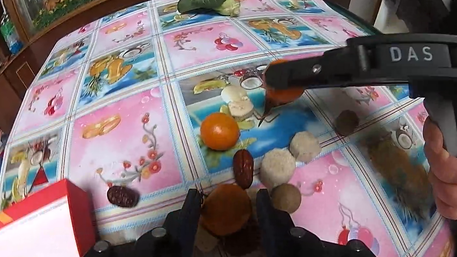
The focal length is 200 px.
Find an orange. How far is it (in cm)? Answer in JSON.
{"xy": [218, 129], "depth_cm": 15.6}
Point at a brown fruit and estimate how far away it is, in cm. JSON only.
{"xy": [242, 161], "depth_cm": 15.3}
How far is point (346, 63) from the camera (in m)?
0.074
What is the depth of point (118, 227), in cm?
13.4
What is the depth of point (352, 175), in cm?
15.6
